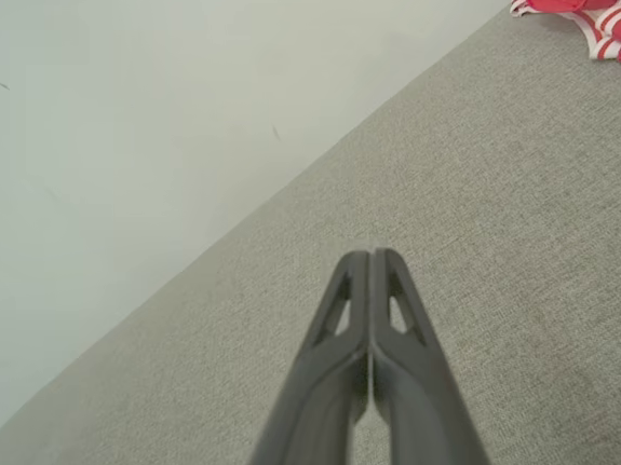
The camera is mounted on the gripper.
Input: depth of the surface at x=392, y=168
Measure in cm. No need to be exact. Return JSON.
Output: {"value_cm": 34}
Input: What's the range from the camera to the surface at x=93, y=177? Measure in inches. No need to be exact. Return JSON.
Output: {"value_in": 27}
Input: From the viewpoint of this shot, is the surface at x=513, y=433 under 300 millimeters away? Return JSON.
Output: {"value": true}
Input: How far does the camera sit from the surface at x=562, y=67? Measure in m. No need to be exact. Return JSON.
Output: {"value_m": 0.28}
